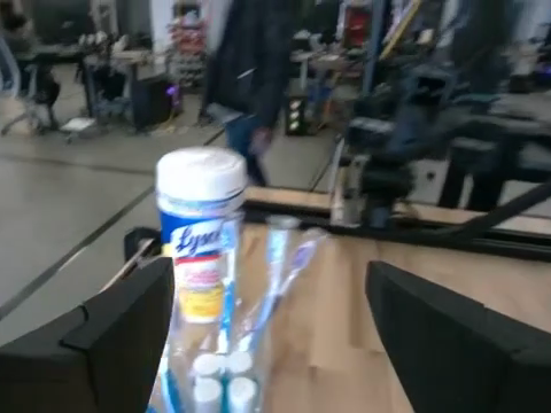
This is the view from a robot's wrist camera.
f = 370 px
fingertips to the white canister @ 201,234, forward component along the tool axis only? 29.7 cm
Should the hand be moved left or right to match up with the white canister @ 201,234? left
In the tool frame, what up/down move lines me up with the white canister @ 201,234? 11.7 cm down
